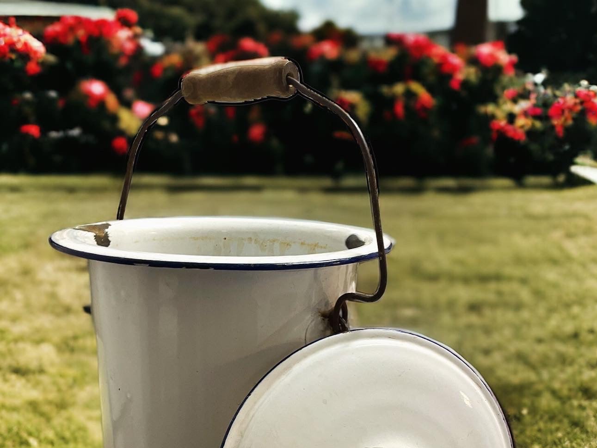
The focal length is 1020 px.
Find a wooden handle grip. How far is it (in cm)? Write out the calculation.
Pixel: (240, 80)
Edge pixels: (180, 87), (299, 74)
Span in the image = √((299 − 180)² + (87 − 74)²) = 120 px
True span ≈ 10.2 cm
Depth = focal length × true span ÷ span in the image = 1020 × 10.2 ÷ 120 = 86.7 cm
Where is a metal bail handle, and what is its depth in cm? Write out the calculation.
Pixel: (254, 92)
Edge pixels: (200, 68), (385, 290)
Span in the image = √((385 − 200)² + (290 − 68)²) = 289 px
True span ≈ 24.3 cm
Depth = focal length × true span ÷ span in the image = 1020 × 24.3 ÷ 289 = 85.8 cm
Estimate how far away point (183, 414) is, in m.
0.84
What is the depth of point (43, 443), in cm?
112.5
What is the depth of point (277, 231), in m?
1.01
